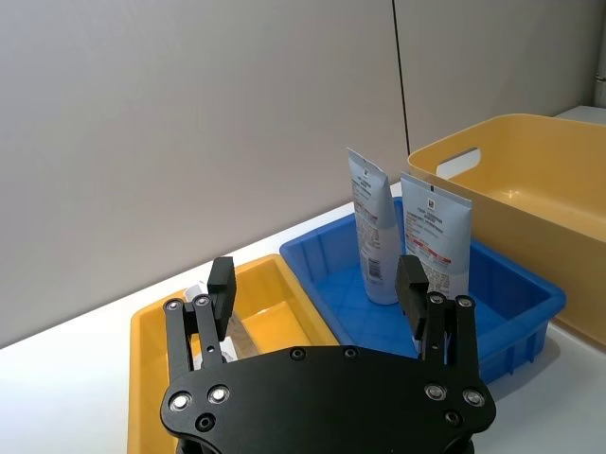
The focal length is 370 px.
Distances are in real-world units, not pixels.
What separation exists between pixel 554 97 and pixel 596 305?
627mm

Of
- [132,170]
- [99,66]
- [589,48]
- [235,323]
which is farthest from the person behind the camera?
[589,48]

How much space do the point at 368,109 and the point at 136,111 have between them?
1.111 ft

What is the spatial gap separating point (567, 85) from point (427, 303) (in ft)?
2.772

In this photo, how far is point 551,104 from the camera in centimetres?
76.4

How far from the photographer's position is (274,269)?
1.453ft

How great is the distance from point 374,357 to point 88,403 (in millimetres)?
415

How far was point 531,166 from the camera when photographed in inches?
19.38

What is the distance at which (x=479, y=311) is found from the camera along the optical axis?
0.387 metres

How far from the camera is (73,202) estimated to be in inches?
17.69

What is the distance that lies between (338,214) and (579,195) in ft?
1.062

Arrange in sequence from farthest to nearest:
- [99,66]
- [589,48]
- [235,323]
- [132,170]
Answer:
1. [589,48]
2. [132,170]
3. [99,66]
4. [235,323]

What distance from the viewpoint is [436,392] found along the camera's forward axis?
0.110 m

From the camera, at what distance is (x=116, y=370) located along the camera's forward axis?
0.437 metres

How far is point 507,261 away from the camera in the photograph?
0.346m

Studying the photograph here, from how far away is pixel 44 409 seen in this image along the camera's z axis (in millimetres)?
403

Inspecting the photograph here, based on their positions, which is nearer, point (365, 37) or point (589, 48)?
point (365, 37)

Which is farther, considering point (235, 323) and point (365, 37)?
point (365, 37)

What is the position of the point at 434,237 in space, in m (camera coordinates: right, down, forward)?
(0.102, 0.008, 0.287)

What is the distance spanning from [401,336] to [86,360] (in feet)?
1.236

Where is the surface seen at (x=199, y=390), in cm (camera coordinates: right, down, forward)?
(-3.1, 4.8, 11.0)

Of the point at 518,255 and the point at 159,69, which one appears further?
the point at 159,69

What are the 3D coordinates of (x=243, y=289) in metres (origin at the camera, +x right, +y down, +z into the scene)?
(-0.069, 0.074, 0.441)
